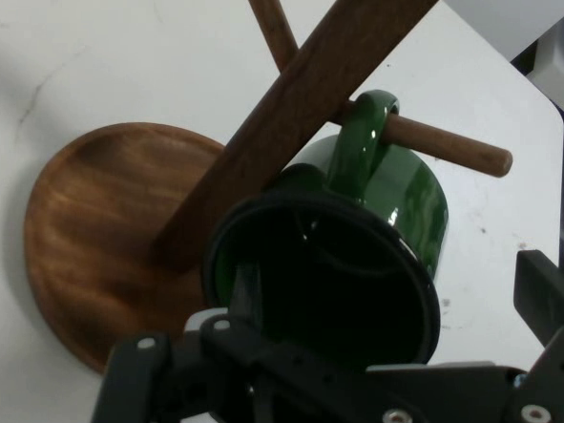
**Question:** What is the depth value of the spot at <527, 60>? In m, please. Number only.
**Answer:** 1.164

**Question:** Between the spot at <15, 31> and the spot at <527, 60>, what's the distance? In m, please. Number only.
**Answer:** 1.077

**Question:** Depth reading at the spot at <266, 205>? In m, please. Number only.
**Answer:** 0.210

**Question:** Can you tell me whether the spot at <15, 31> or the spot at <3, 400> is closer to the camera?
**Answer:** spot at <3, 400>

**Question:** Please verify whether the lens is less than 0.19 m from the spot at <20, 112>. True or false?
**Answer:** False

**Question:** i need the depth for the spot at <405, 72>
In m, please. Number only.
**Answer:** 0.558

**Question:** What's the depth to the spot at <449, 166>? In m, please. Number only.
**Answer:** 0.511

